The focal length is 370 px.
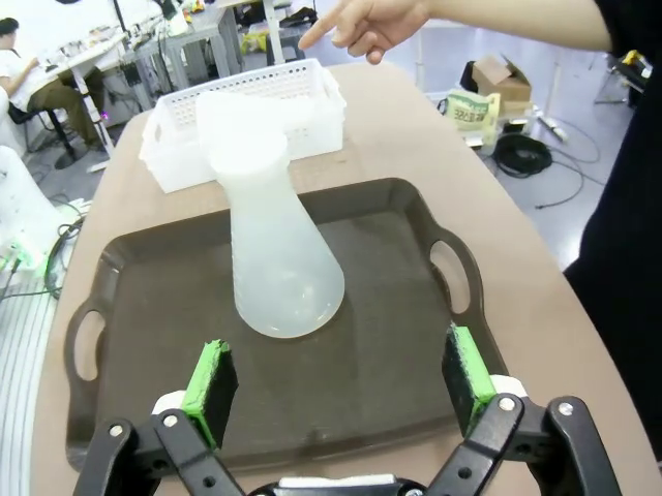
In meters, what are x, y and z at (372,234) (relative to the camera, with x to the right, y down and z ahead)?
(0.044, -0.026, 0.403)

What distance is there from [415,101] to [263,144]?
46.7 centimetres

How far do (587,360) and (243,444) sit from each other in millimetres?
313

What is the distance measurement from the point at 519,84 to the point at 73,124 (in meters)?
2.949

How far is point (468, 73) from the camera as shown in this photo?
2.147 meters

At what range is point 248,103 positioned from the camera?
51.3cm

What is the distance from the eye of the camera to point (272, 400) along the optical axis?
11.59 inches

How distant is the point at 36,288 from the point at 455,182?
0.784m

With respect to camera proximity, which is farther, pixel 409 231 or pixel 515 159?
pixel 515 159

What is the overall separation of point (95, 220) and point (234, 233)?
366 mm

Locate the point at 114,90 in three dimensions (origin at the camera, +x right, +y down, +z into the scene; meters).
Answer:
(-1.710, -1.321, 2.399)

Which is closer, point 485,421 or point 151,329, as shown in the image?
point 485,421

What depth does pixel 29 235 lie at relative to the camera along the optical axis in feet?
1.954

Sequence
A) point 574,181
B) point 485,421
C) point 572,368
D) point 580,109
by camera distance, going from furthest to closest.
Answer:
1. point 580,109
2. point 574,181
3. point 572,368
4. point 485,421

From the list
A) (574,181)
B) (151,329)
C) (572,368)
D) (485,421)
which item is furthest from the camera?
(574,181)

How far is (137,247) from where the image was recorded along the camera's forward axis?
417 mm

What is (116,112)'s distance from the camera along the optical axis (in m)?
2.561

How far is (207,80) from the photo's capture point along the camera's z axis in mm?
2598

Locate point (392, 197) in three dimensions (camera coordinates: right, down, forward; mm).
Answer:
(69, -69, 422)

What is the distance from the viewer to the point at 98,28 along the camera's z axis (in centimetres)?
175.9

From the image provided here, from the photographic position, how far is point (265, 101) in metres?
0.525

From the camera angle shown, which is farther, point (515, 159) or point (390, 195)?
point (515, 159)

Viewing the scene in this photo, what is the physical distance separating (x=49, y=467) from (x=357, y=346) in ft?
1.113
